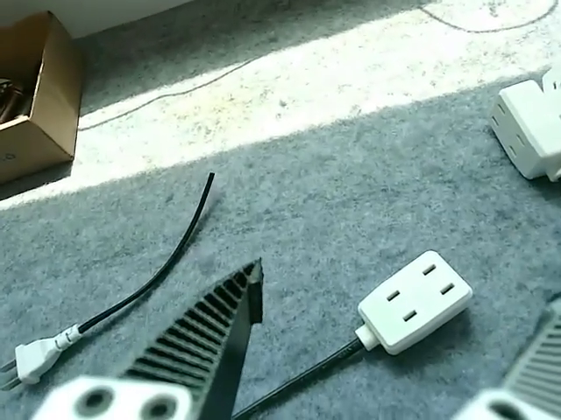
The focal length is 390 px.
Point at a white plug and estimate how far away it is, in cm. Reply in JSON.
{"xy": [425, 293], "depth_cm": 19.3}
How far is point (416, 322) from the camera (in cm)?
18.8
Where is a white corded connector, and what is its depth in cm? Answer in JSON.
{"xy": [36, 358], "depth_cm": 23.7}
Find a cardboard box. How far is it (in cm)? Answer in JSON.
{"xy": [39, 144], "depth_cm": 31.4}
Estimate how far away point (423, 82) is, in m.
0.283
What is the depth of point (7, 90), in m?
0.393
